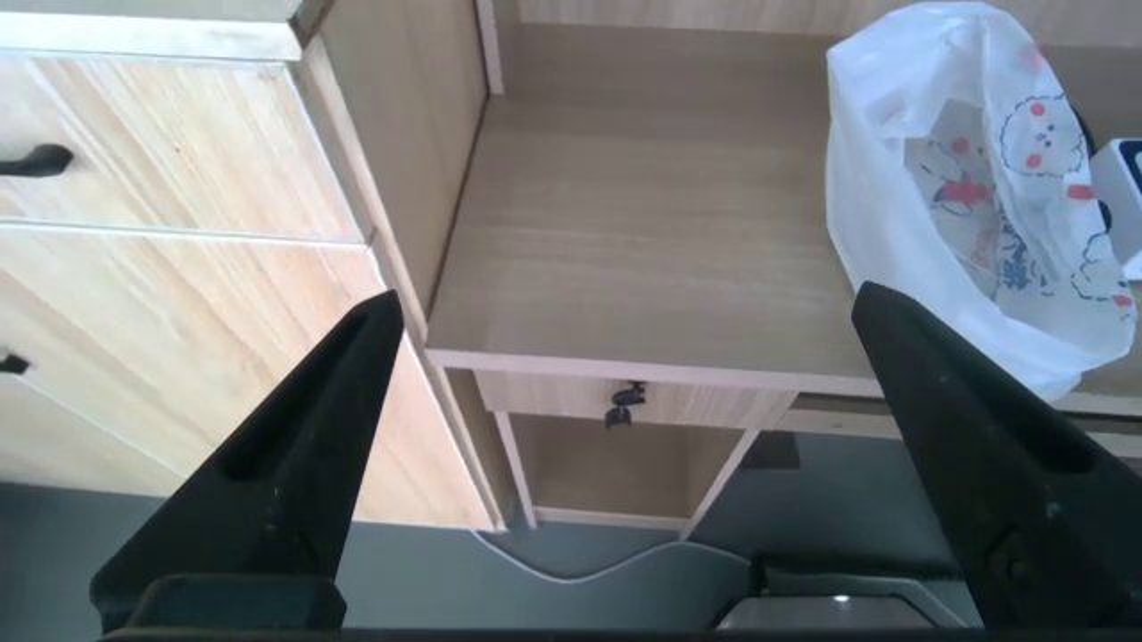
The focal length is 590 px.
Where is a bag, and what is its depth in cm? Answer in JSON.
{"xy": [966, 216], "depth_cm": 55.4}
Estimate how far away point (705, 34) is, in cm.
72.0
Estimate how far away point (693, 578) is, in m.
1.06
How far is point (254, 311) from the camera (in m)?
0.47
